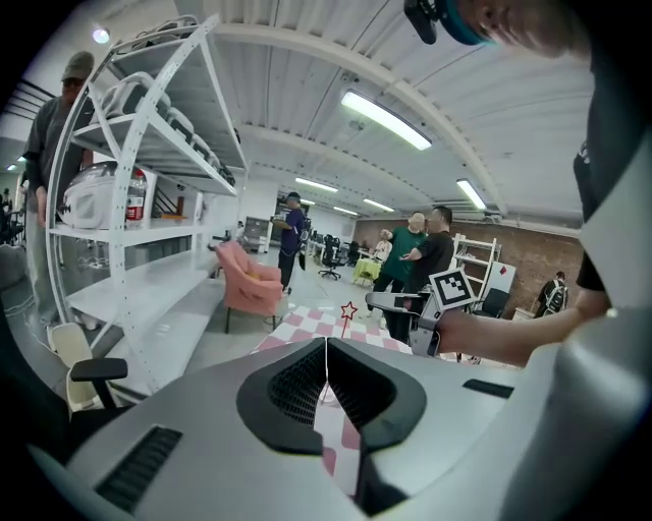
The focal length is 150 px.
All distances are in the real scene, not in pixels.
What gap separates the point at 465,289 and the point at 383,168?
3.765m

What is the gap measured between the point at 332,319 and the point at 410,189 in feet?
13.646

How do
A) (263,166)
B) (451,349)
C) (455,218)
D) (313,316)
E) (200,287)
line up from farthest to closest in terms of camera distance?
(263,166)
(455,218)
(200,287)
(313,316)
(451,349)

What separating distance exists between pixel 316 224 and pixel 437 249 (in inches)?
179.95

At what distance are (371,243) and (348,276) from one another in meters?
1.353

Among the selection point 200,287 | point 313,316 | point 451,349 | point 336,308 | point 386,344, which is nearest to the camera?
point 451,349

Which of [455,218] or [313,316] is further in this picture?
[455,218]

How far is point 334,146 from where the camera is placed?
2591mm

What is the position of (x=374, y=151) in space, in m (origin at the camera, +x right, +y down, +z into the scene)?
(0.953, -2.120, 2.513)

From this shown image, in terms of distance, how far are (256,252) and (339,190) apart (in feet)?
12.142

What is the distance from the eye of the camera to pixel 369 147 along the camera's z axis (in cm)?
243.4

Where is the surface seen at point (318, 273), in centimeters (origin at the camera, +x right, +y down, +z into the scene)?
(-18.3, 34.8, 437.4)

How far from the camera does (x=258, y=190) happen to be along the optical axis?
5.166 m

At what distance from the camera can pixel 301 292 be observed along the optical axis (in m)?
2.850

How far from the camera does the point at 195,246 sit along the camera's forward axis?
1.873m

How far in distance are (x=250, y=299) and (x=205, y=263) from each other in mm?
622

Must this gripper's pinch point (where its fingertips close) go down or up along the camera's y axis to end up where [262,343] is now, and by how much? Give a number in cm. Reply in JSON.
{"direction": "down", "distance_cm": 21.3}

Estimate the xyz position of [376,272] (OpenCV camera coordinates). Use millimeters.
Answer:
(1346, 290, 3888)

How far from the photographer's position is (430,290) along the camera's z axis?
0.801 ft

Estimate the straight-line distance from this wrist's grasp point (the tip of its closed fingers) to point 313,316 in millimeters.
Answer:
594

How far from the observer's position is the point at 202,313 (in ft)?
4.082

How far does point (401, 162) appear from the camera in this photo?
260.1cm

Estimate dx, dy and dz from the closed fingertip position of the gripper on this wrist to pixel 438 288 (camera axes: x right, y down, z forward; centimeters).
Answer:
(18.8, -0.6, 11.8)

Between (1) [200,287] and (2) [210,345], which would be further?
(1) [200,287]

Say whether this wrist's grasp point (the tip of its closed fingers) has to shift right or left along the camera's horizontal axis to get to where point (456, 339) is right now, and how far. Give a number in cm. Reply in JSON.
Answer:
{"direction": "right", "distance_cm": 22.0}

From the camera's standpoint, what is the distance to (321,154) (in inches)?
109.65

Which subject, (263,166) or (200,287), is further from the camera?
(263,166)
